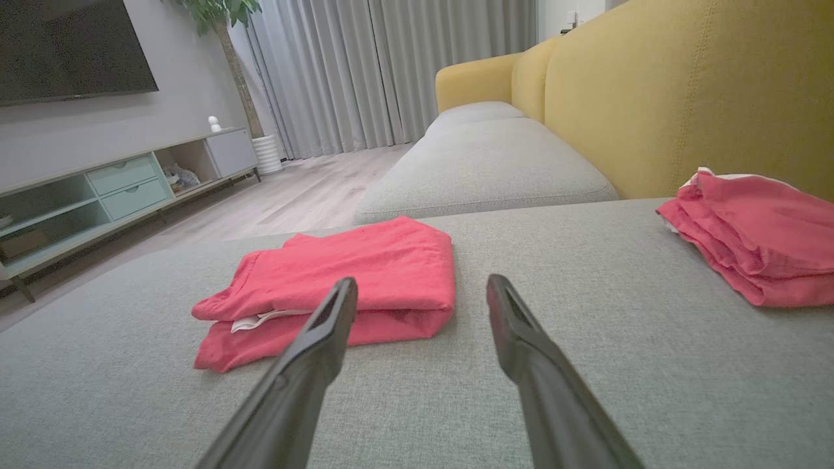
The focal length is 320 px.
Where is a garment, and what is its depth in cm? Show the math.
Position in the image: (392, 253)
Edge pixels: (192, 315), (453, 270)
Size in pixels = √((453 - 192)² + (315 - 270)²) = 265 px
Actual size ≈ 21.4 cm
Depth = focal length · actual size / size in pixels = 320 · 21.4 / 265 = 25.8 cm
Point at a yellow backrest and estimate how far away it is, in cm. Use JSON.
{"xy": [690, 82], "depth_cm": 46.5}
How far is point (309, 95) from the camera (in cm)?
357.4
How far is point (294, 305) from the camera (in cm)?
24.5
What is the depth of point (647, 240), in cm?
31.5
